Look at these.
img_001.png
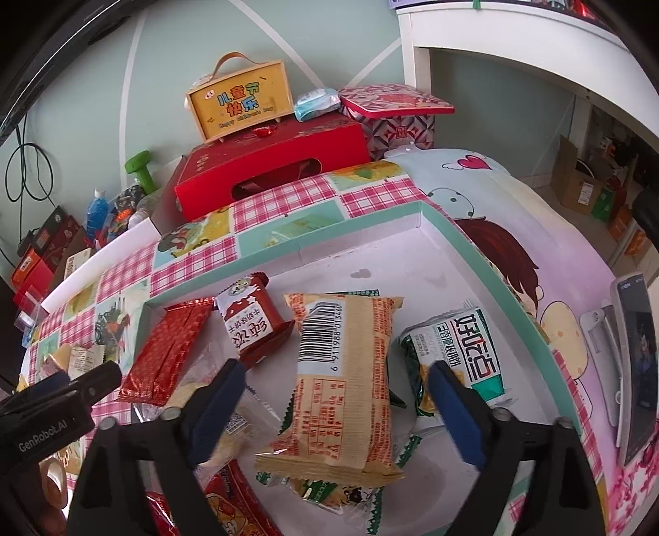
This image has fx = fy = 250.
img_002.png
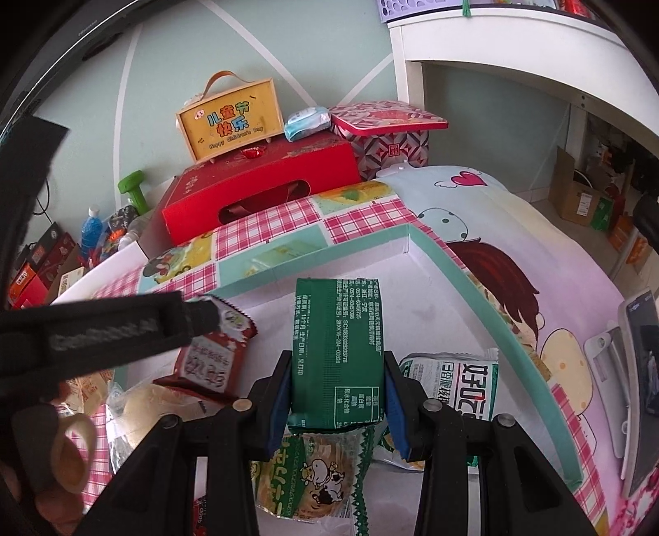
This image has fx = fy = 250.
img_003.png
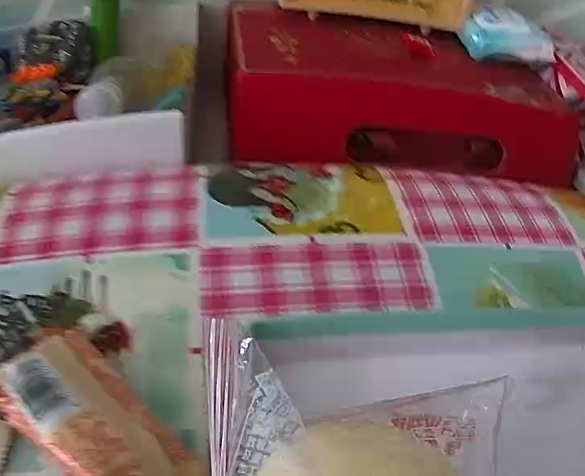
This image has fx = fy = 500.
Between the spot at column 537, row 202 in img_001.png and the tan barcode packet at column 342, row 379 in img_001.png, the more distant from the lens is the spot at column 537, row 202 in img_001.png.
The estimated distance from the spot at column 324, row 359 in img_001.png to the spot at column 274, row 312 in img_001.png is 7.7 centimetres.
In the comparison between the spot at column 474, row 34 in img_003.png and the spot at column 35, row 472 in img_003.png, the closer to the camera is the spot at column 35, row 472 in img_003.png.
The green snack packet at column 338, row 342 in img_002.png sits 10.7 centimetres from the camera.
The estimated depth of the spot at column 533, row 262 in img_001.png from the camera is 18.2 centimetres.
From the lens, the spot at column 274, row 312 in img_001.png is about 17.4 centimetres away.
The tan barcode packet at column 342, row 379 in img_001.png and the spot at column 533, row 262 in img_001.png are 20.8 centimetres apart.
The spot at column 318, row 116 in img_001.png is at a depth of 42.2 centimetres.
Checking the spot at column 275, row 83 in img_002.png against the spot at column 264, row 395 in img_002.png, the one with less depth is the spot at column 264, row 395 in img_002.png.
